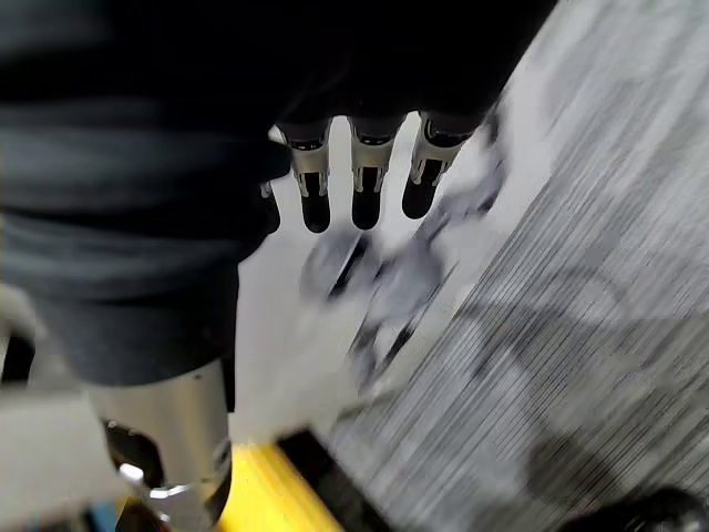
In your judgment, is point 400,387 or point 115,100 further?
point 400,387

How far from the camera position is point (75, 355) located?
0.058 meters

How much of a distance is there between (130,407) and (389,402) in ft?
2.096

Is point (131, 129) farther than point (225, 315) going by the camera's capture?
No

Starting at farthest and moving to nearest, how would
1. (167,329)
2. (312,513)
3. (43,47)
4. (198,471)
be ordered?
1. (312,513)
2. (198,471)
3. (167,329)
4. (43,47)

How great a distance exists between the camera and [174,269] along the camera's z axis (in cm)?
5.3

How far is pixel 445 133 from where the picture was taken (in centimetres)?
9.4

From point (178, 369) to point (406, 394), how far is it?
24.59 inches

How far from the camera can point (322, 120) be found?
0.073 meters

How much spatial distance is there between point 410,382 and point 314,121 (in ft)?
2.001

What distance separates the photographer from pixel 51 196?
0.141ft

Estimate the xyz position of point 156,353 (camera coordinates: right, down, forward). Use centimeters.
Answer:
(-3.3, 1.3, 5.9)

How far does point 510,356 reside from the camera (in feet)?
1.731

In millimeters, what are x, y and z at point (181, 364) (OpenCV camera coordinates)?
(-31, 16, 62)

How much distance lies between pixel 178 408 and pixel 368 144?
9.9 centimetres

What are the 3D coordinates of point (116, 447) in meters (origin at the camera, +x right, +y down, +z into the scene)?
(-0.049, 0.036, 0.071)

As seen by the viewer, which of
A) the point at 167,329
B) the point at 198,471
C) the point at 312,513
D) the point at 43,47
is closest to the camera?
the point at 43,47

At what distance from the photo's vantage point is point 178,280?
54mm

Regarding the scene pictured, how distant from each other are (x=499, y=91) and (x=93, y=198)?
7.5cm

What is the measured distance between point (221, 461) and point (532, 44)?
0.683m

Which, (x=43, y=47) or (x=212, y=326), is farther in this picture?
(x=212, y=326)

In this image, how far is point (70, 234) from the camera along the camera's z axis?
0.047 metres

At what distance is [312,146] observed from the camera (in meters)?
0.116
